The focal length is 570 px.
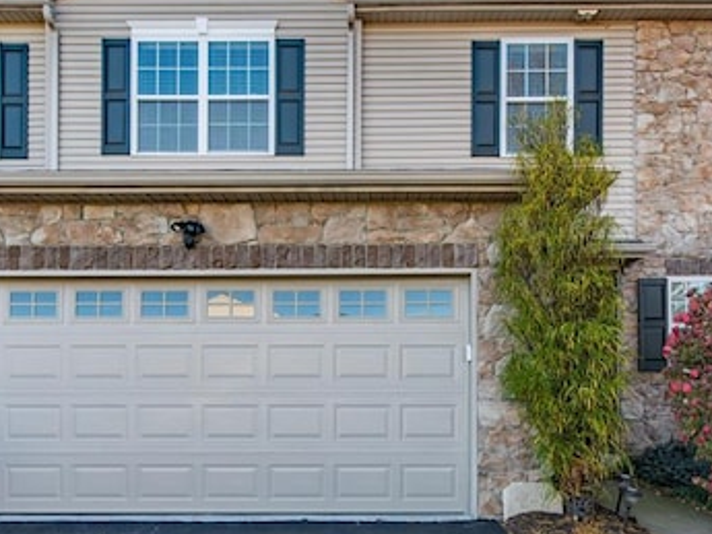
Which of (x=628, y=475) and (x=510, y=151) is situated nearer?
(x=628, y=475)

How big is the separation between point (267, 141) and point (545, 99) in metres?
3.36

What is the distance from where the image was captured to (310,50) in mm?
7171

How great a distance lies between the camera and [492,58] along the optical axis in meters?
7.32

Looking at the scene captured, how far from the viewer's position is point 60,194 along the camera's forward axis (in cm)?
534

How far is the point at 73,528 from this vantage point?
4.95 m

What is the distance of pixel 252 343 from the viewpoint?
549 cm

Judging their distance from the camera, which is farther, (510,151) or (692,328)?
(510,151)

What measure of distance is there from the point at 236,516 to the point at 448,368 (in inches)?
98.1

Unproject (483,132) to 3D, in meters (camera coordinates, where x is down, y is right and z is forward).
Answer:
(-1.58, 1.52, 7.19)

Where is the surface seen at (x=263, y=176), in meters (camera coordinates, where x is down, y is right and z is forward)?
(-0.79, -0.84, 5.19)

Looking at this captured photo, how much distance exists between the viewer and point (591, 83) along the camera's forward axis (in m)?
7.26

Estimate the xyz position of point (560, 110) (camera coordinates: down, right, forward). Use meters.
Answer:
(-1.38, 1.81, 5.40)

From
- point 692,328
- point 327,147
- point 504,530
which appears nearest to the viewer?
point 692,328

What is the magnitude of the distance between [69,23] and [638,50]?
6.85m

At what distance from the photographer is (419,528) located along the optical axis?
503cm

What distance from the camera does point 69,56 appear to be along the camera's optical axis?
6.95 meters

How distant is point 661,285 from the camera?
23.2ft

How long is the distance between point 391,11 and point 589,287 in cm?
421

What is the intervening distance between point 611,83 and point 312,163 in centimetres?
373

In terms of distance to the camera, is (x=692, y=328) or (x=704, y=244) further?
(x=704, y=244)

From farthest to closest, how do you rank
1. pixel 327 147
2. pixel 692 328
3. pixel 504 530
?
pixel 327 147 > pixel 504 530 > pixel 692 328

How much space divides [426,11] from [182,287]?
4371 millimetres
